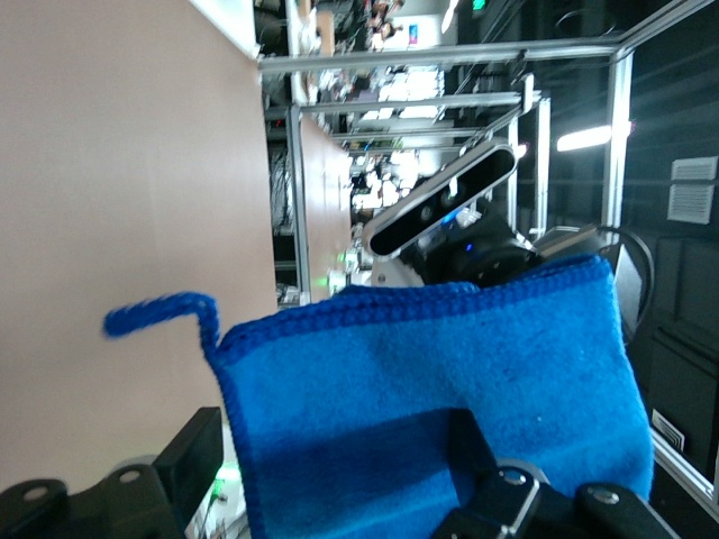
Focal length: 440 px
Find the difference in distance from the camera, pixel <233, 180> versus pixel <598, 385>. I need it in m. Tell me briefly.

Pixel <233, 180> is farther by 1.004 m.

I need to know if pixel <234, 413> is closer than 0.3 m to the camera.

yes

Estimate how far from the lens pixel <181, 19> is. I need it in m. Tell me briefly.

Roughly 0.888 m from the viewpoint.

What's the z-distance of pixel <75, 203> from the camera? I need it in m. Tell me briefly.

Roughly 0.573 m from the viewpoint.

